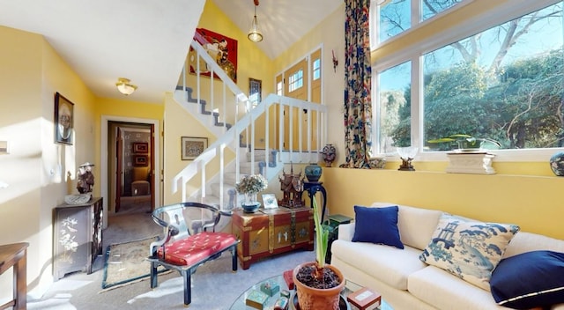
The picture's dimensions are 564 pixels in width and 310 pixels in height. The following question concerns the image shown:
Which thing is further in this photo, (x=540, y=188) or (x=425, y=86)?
(x=425, y=86)

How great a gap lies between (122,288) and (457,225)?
2967 mm

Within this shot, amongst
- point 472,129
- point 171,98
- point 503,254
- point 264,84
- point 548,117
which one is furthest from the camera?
point 264,84

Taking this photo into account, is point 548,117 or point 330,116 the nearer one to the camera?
point 548,117

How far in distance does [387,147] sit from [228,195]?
2.29 metres

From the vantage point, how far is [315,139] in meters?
4.27

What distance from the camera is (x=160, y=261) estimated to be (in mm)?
2023

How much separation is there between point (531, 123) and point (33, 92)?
14.5 feet

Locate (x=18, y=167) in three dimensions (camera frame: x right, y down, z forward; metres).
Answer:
(-2.33, 0.11, 2.03)

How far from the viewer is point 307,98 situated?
4672 mm

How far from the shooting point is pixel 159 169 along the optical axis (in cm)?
453

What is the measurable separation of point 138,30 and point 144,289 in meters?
2.35

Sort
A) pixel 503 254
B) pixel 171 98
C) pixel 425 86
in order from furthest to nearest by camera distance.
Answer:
pixel 171 98 → pixel 425 86 → pixel 503 254

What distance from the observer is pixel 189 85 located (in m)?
4.47

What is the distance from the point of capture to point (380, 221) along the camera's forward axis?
2160 millimetres

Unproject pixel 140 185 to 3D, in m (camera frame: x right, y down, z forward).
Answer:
(-4.40, 0.95, 7.12)

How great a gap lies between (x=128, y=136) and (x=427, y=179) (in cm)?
807

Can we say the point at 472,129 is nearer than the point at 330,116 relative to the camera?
Yes

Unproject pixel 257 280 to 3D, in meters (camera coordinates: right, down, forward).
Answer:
(-0.24, 1.26, 2.30)

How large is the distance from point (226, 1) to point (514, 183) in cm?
559

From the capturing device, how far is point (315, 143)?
433 cm

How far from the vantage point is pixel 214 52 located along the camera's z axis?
196 inches

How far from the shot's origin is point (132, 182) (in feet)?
23.3
